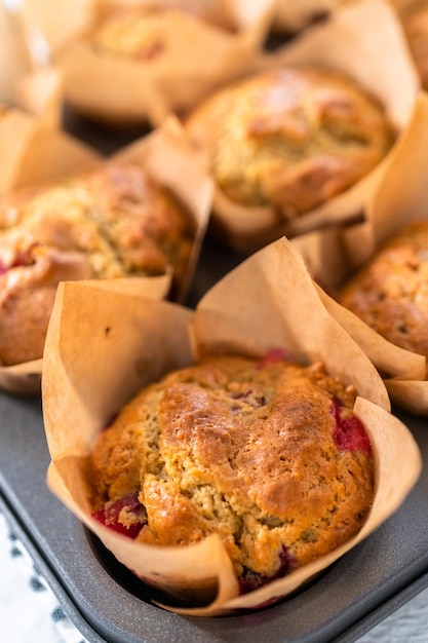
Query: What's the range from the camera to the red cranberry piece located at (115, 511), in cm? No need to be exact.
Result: Approximately 27cm
